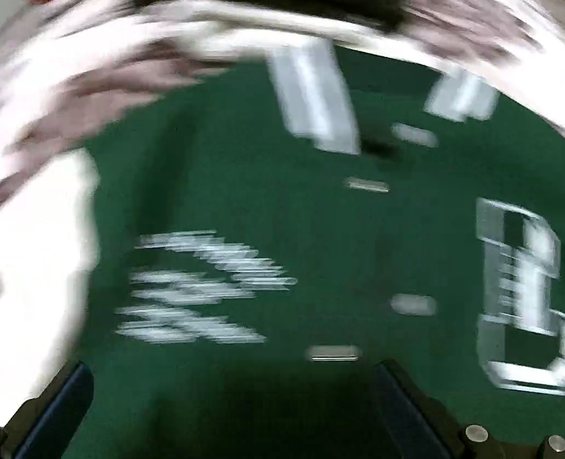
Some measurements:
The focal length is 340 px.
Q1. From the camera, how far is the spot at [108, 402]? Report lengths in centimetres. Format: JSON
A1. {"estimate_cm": 17.4}

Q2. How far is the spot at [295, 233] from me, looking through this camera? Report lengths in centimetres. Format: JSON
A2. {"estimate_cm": 22.7}

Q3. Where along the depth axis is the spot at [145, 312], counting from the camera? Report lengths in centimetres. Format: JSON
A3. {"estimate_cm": 20.4}

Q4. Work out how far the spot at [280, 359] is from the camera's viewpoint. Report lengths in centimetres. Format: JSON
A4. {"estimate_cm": 18.9}

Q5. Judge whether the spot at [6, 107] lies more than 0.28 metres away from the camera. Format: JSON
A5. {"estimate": true}

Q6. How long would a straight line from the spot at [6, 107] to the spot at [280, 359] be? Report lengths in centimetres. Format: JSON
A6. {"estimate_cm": 53.8}

